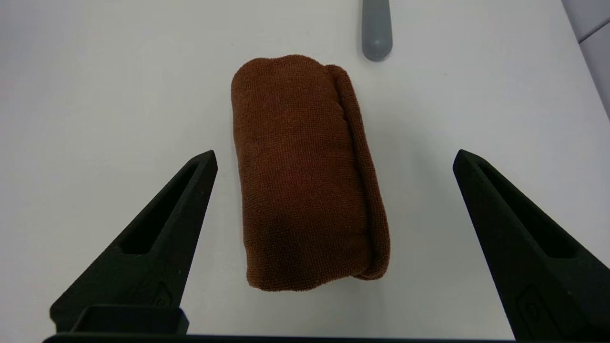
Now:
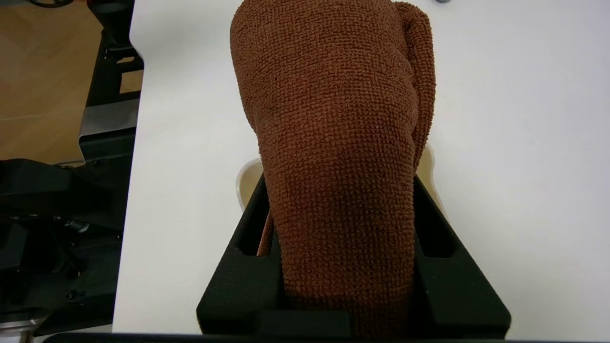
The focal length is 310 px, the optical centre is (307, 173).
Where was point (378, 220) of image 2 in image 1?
on the gripper
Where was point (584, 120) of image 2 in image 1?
hidden
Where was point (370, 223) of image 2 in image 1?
on the gripper
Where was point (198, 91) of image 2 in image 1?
out of view
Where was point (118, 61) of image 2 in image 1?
out of view
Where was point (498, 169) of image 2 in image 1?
out of view
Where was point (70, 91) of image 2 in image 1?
out of view
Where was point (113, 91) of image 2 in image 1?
out of view
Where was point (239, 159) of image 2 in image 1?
out of view
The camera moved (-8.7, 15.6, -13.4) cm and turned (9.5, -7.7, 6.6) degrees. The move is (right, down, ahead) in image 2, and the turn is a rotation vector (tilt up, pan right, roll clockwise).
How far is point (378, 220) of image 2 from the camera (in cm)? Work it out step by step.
Same point in image 1: it moves with the camera, so can't triangulate
Depth ≈ 6.7 cm
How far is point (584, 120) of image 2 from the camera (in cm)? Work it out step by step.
Same point in image 1: hidden, so can't triangulate
Depth ≈ 31.0 cm
